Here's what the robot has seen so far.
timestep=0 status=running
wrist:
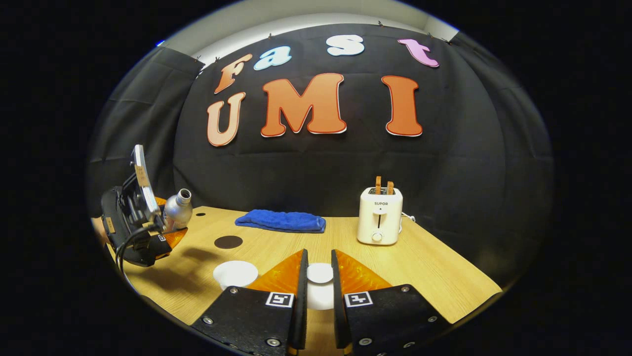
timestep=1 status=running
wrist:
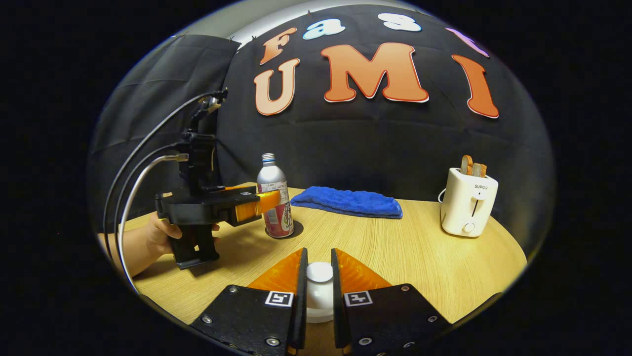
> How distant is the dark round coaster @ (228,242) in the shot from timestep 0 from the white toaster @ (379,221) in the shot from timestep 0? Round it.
Approximately 46 centimeters
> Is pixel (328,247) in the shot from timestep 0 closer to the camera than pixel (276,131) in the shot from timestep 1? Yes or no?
Yes
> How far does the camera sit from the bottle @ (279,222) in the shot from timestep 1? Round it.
Approximately 31 centimeters
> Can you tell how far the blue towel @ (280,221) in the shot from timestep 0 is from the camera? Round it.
Approximately 57 centimeters
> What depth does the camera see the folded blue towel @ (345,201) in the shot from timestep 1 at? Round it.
Approximately 47 centimeters
